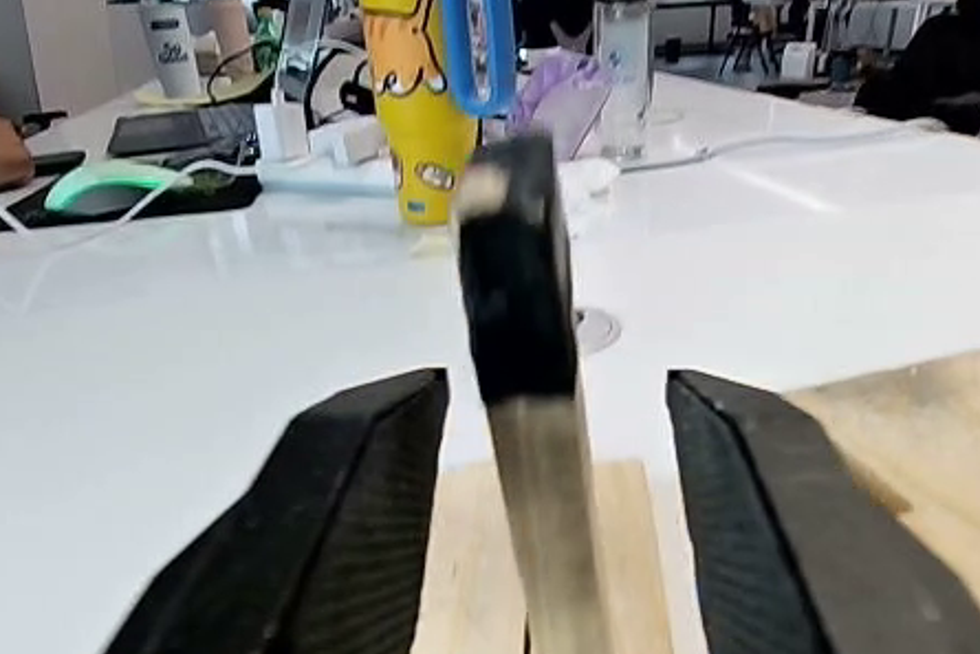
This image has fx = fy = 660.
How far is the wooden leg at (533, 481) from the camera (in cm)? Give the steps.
Physical size ≈ 1.1 cm
Endpoints: (500, 485), (590, 475)
Size in the image = √((590 - 500)² + (485 - 475)²) = 91 px
Depth = focal length · physical size / size in the image = 660 · 1.1 / 91 = 8.0 cm
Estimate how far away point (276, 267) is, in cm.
46.9
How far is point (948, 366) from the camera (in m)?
0.27
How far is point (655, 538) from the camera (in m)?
0.19
